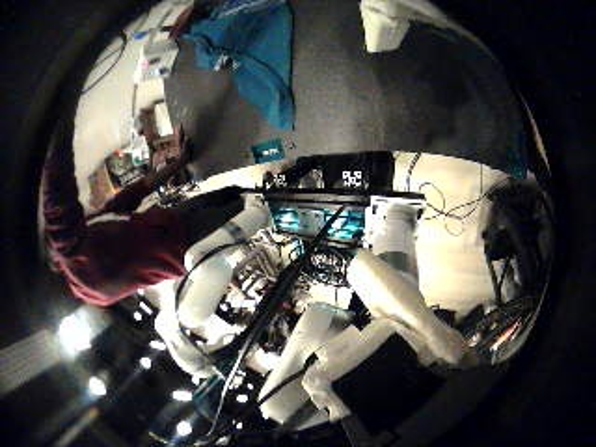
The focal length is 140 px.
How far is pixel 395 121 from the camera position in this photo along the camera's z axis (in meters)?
0.142

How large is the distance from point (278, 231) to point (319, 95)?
457mm

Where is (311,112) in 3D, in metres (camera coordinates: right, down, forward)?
(0.025, -0.179, 0.197)

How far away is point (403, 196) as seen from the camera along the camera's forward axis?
262mm

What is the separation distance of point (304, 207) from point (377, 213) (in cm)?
20.3

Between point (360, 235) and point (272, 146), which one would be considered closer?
point (272, 146)

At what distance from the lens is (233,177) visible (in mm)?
1699

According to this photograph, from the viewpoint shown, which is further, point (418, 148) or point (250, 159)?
point (250, 159)

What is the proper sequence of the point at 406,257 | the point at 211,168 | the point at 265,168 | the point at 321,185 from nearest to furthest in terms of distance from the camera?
the point at 406,257
the point at 211,168
the point at 321,185
the point at 265,168

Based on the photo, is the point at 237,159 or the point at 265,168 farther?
the point at 265,168

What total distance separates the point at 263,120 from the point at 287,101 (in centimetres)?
7.8

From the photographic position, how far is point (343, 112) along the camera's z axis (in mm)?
173

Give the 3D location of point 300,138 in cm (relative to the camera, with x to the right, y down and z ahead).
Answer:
(0.7, -14.9, 23.4)

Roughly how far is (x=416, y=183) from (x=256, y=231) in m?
1.009

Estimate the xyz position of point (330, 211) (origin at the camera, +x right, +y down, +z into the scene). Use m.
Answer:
(0.093, -0.026, 0.384)

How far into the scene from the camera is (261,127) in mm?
258

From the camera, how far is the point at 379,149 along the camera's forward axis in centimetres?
17.9

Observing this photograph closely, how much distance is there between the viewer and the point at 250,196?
50.8cm

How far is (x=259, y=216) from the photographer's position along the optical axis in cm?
49.2

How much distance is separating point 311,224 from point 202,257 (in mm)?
318

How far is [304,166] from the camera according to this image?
560mm

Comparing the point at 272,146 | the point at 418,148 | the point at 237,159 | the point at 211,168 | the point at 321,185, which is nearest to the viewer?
the point at 418,148

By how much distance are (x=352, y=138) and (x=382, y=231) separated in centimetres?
19.7
